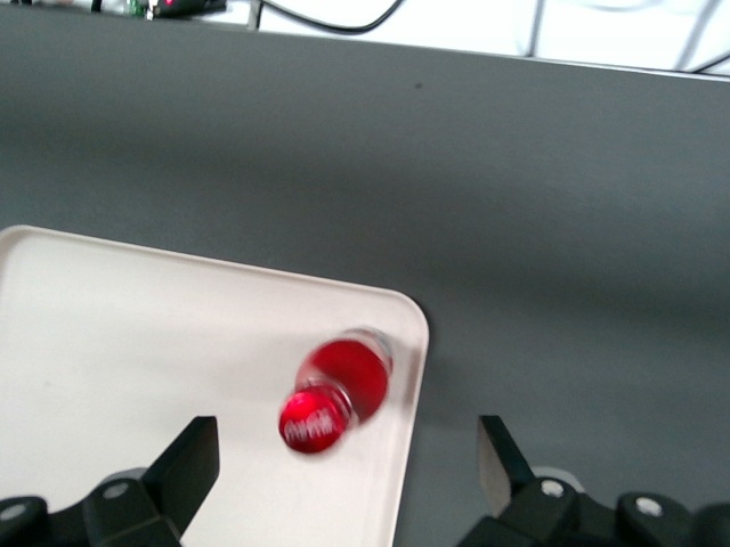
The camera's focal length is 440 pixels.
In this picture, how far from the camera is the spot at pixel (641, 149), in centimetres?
35.9 cm
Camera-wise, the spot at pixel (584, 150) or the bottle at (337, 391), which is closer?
The bottle at (337, 391)
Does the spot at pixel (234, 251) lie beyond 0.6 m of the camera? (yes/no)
No
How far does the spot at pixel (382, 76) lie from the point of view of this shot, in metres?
0.377 m
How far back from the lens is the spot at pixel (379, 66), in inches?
14.9 in
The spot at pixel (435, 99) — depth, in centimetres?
37.3 cm
